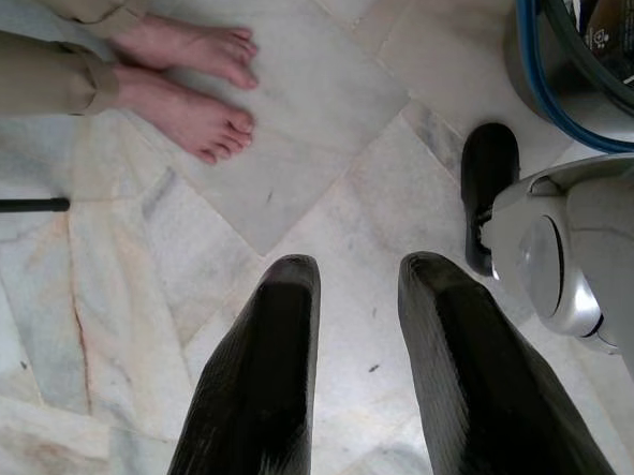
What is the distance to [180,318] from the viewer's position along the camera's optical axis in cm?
72.5

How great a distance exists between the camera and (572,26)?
1.037 ft

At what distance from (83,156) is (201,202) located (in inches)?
8.86

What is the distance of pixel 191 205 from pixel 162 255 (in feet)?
0.330

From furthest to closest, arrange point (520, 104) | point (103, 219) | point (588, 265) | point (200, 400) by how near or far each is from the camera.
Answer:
1. point (103, 219)
2. point (520, 104)
3. point (588, 265)
4. point (200, 400)

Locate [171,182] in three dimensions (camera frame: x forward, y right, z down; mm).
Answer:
(694, -231, -87)

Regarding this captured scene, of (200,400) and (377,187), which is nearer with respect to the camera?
(200,400)

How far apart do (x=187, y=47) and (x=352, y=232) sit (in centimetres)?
34.6

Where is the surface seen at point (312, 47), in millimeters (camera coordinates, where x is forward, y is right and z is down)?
(625, -6, -275)

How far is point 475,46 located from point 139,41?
449 millimetres

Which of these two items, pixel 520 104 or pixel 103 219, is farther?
pixel 103 219

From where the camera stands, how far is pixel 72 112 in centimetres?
55.7

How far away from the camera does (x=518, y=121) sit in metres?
0.576

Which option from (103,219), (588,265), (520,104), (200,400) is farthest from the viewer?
(103,219)

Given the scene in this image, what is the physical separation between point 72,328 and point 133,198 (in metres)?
0.276

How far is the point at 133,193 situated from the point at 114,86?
18.9cm

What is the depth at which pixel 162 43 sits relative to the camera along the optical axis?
0.593 metres

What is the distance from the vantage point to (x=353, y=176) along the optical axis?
63.3cm

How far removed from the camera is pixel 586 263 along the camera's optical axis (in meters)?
0.212

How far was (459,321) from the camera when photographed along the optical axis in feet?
0.223

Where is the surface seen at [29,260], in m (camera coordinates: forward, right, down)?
(0.786, -0.514, 0.040)

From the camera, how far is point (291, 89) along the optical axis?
637 millimetres
